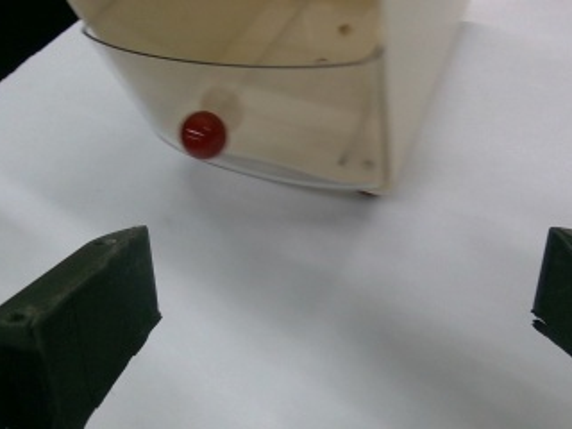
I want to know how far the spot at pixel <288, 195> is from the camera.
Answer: 7.4in
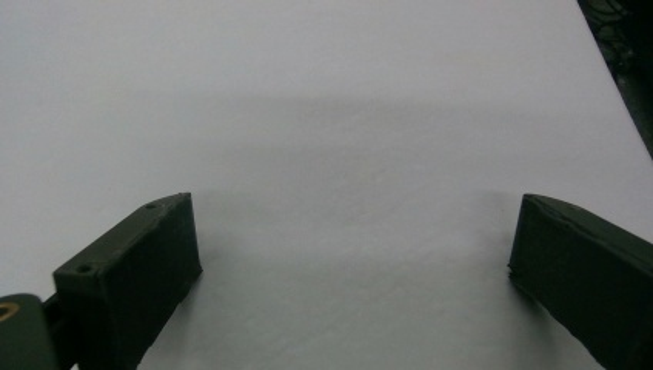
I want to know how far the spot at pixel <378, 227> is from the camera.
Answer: 4.1in
